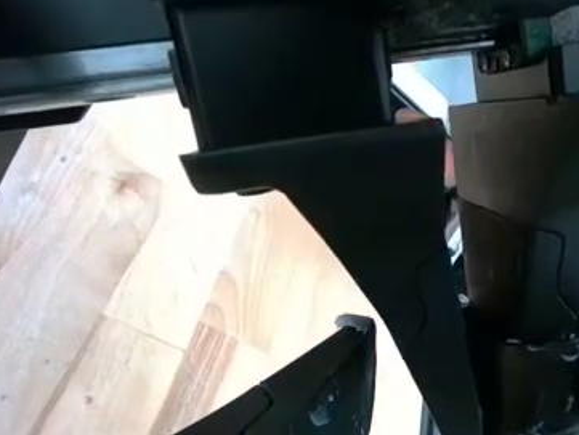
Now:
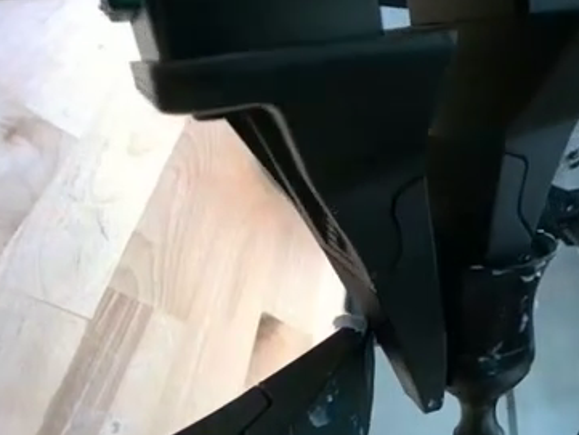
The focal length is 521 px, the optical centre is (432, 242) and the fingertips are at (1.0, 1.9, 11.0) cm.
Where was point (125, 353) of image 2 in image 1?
[214, 381]
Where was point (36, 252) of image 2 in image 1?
[141, 290]
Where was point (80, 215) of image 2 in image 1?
[177, 256]
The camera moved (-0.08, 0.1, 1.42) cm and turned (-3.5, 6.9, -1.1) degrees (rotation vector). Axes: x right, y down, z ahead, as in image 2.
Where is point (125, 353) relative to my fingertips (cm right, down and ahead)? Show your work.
Same point in image 1: (214, 381)
Lens distortion: small, but there's too little parallax to triangulate reliably
Depth by eye: about 27.1 cm
Right of the camera = (x - centre x) * depth / focal length = (125 - 432) * 27.1 / 521 = -16.0 cm
Down from the camera = (y - centre y) * depth / focal length = (353 - 242) * 27.1 / 521 = 5.8 cm
Offset = (right, down, depth) - fingertips = (-16.0, 5.8, 27.1) - (1.0, 1.9, 11.0) = (-17.0, 3.9, 16.1) cm
Between the fingers? no
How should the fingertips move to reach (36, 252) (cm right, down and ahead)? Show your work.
Same point in image 1: (141, 290)
Lens distortion: small, but there's too little parallax to triangulate reliably
Depth by eye: about 25.6 cm
Right of the camera: about -19.7 cm
Down from the camera: about 0.5 cm
Offset = (right, down, depth) - fingertips = (-19.7, 0.5, 25.6) - (1.0, 1.9, 11.0) = (-20.7, -1.4, 14.6) cm
Between the fingers? no
